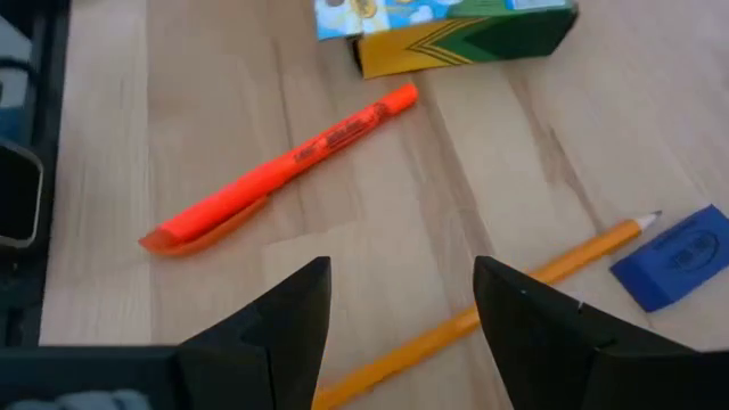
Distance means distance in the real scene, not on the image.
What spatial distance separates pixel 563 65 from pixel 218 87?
0.175 metres

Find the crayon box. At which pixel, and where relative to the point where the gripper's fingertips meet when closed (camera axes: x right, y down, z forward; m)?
(457, 26), offset (0.031, -0.099, 0.055)

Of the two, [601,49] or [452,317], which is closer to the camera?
[452,317]

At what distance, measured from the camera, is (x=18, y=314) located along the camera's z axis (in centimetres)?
14.8

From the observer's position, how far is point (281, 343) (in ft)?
0.207

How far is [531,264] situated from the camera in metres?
0.147

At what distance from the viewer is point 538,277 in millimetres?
142

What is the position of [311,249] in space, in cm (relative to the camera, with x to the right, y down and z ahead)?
(-2.2, 1.8, 15.3)

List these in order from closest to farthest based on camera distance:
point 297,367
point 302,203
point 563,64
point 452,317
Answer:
point 297,367, point 452,317, point 302,203, point 563,64

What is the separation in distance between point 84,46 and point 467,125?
21.1 cm

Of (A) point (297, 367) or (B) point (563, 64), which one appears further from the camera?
(B) point (563, 64)

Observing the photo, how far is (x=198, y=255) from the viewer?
6.07 inches

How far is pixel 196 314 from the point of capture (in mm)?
145

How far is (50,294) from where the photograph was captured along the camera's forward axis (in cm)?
15.0

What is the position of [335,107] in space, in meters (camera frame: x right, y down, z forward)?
(-0.014, -0.048, 0.179)

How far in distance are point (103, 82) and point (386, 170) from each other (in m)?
0.157

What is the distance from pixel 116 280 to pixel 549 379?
0.527 ft

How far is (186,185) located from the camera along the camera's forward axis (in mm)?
167
